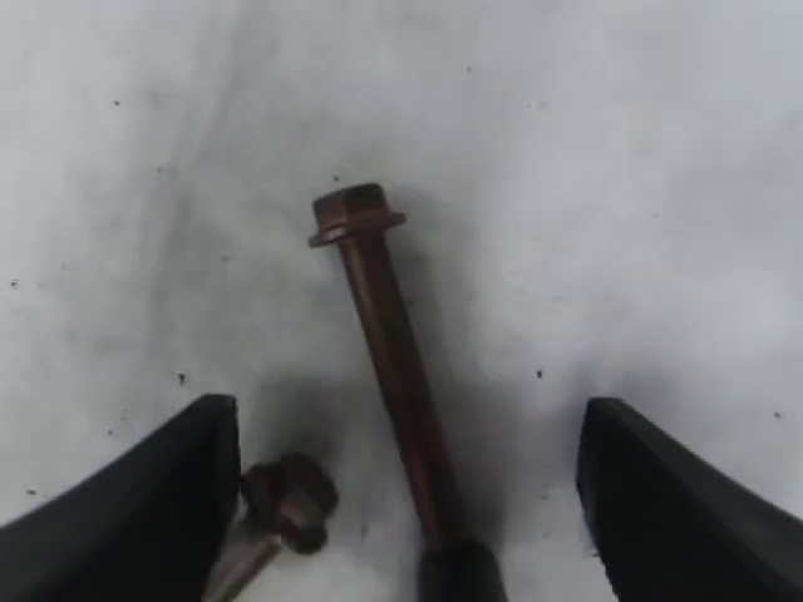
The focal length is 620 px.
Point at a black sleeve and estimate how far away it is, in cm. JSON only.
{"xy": [458, 578], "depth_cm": 11.1}
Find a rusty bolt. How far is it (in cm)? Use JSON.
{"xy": [387, 345], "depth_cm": 12.4}
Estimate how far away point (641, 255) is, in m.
0.136
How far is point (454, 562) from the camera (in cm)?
11.6
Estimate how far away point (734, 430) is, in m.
0.135
